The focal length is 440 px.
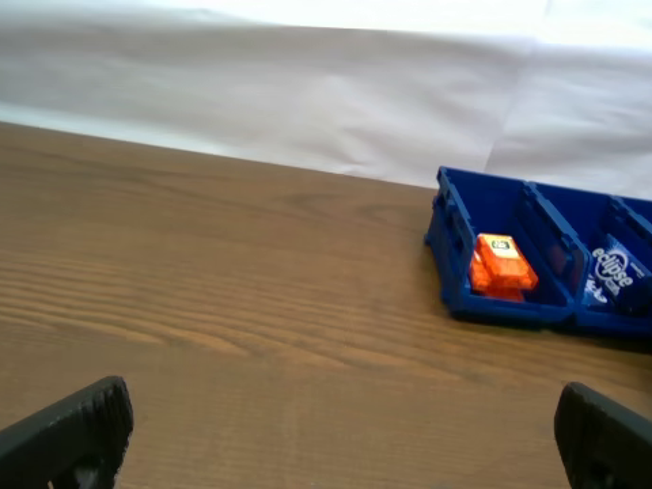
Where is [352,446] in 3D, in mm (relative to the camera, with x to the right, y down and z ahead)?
(17, 125, 272)

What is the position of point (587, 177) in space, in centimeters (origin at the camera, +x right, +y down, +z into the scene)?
(36.6, -9.4, 60.5)

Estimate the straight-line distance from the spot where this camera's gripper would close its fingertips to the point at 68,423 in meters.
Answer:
0.052

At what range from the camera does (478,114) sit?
56.4cm

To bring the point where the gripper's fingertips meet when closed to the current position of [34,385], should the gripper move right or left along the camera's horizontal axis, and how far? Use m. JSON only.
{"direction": "left", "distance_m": 0.185}

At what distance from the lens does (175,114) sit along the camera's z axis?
59.7cm

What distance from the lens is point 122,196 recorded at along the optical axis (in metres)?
0.489

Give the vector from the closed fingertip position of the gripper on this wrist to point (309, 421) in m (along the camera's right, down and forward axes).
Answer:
(-0.013, 0.078, 0.185)

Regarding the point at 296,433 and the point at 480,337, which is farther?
the point at 480,337

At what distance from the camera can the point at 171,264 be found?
15.71 inches

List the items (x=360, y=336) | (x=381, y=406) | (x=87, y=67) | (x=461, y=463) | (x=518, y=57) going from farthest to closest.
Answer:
(x=87, y=67) > (x=518, y=57) > (x=360, y=336) > (x=381, y=406) > (x=461, y=463)

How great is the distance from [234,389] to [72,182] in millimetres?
343

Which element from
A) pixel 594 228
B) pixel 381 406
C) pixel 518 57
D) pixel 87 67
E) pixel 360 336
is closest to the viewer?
pixel 381 406

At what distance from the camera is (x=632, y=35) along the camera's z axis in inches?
19.90

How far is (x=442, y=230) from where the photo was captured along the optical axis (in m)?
0.438

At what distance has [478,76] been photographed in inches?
21.17

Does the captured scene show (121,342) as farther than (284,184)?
No

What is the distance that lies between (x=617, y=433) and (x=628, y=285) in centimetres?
39.3

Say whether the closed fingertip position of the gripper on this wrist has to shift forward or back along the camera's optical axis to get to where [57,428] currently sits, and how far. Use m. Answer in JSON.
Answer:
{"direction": "back", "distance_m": 0.018}

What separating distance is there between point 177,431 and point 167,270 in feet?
0.533

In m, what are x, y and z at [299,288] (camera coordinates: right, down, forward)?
(-0.023, 0.040, 0.396)

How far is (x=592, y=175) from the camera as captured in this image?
603 millimetres

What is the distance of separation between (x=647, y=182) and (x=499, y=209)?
290 millimetres

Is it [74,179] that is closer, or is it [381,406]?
[381,406]

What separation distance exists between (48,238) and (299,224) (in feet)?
0.792

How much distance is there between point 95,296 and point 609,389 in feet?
1.356

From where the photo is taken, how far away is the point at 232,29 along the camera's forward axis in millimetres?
534
